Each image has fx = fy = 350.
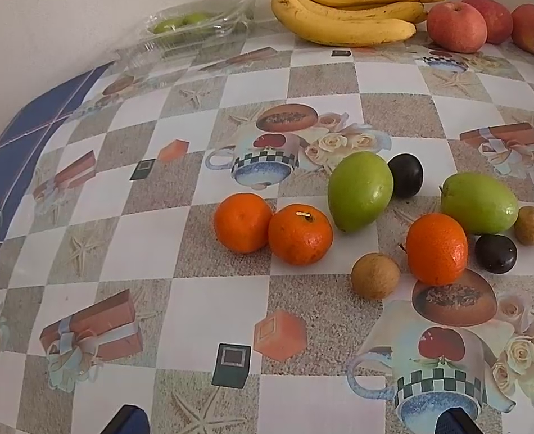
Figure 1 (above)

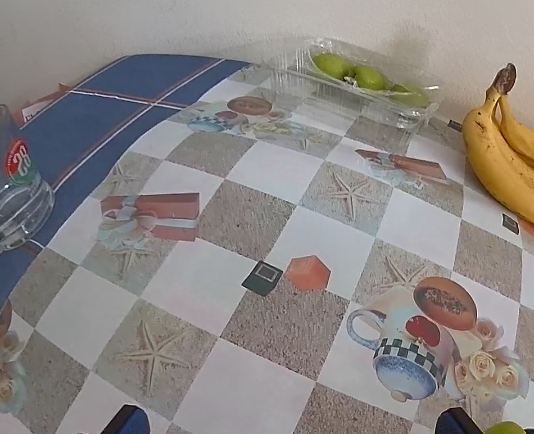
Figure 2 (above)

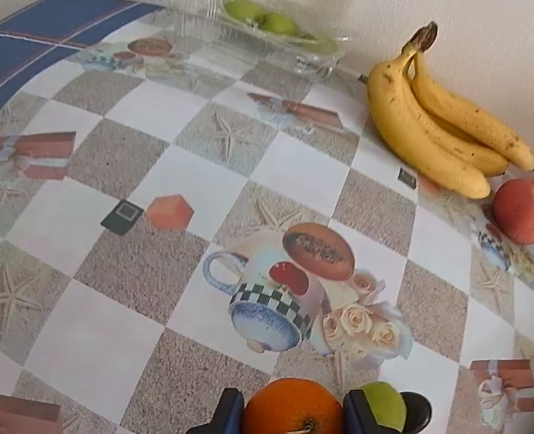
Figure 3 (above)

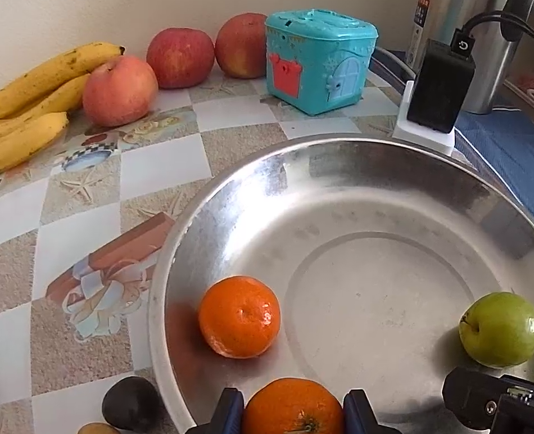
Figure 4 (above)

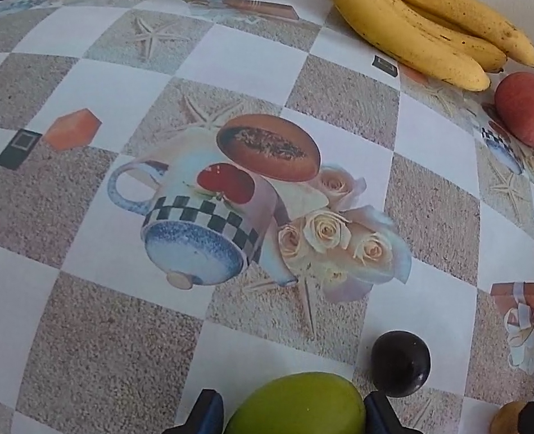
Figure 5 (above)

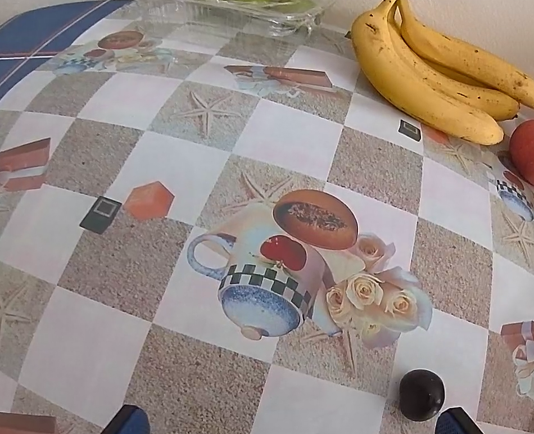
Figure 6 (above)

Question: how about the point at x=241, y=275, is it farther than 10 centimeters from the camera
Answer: yes

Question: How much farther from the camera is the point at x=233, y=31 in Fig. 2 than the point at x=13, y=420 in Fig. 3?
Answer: 34.7 centimeters

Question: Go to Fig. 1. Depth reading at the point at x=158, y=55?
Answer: 47.5 centimeters

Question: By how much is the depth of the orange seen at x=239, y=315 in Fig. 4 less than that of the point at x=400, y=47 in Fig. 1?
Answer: 22.1 centimeters

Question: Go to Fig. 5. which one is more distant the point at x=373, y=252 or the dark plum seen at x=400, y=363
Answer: the point at x=373, y=252

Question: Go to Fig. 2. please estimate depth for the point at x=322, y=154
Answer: 32.1 centimeters

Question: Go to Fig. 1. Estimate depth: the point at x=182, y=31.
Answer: 37.8 centimeters

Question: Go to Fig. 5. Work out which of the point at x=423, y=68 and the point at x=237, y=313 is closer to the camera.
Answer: the point at x=237, y=313

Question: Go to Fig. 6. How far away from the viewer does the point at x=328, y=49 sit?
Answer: 33.5 centimeters

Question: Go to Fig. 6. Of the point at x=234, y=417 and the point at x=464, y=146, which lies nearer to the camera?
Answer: the point at x=234, y=417

